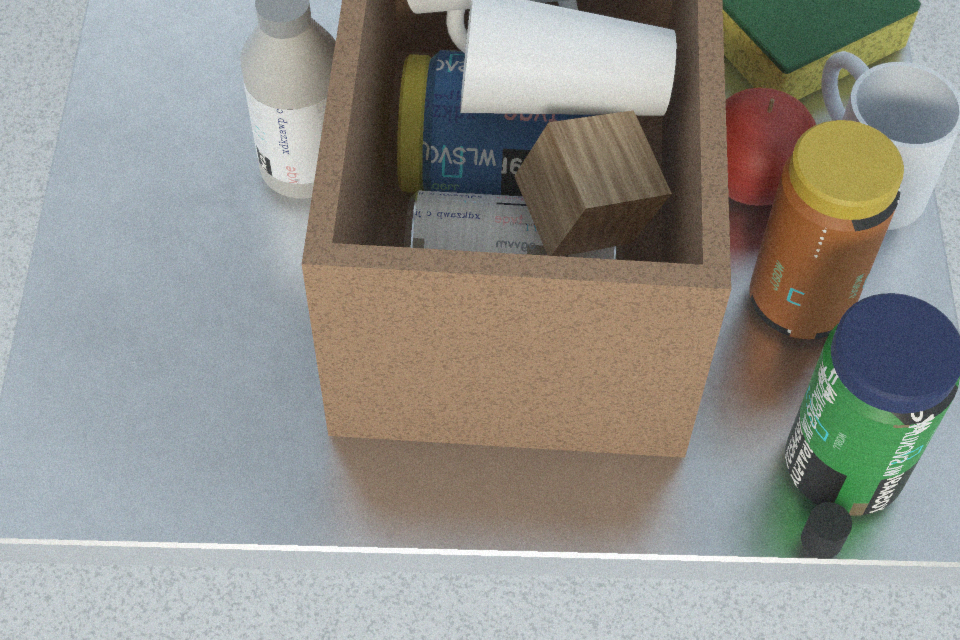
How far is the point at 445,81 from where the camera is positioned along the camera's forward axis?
2.841 feet

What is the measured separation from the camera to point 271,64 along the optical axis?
84.4 cm

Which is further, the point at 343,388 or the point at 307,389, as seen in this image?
the point at 307,389

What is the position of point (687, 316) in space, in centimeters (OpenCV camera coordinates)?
(9.9, -0.2, 71.9)

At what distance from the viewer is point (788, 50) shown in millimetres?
950

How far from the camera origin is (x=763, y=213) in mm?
932

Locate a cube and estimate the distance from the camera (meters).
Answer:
(591, 183), 0.780 meters

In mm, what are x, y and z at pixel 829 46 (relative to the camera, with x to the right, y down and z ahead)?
(221, -173, 952)

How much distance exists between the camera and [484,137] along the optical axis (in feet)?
2.827

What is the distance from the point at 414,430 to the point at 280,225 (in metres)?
0.172

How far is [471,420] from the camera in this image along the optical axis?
82.0cm

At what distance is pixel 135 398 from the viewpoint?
2.813 ft

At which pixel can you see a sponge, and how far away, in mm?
(810,37), 956 mm

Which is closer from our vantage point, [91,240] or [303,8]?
[303,8]

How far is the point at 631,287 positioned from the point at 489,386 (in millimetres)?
119

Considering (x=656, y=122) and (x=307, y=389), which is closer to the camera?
(x=307, y=389)

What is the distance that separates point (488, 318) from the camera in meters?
0.732

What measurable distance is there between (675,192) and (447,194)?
0.129m

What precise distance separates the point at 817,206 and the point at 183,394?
367 mm
